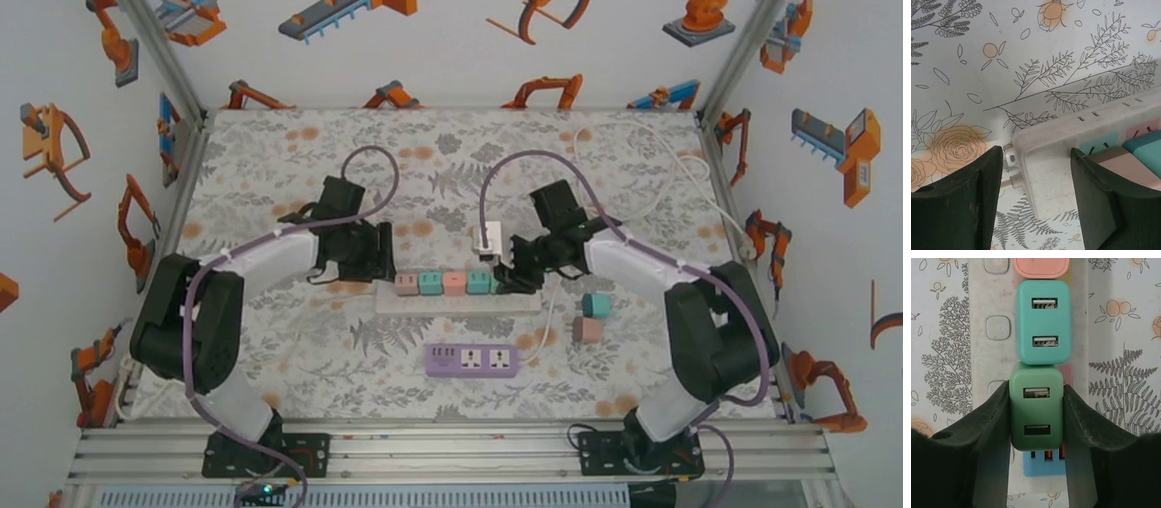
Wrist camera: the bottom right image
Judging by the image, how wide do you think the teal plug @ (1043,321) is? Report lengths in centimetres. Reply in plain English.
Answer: About 2.6 cm across.
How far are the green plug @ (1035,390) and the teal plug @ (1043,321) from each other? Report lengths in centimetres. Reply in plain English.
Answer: It's about 3.3 cm.
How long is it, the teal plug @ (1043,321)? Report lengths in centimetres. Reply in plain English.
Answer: Approximately 4.0 cm.
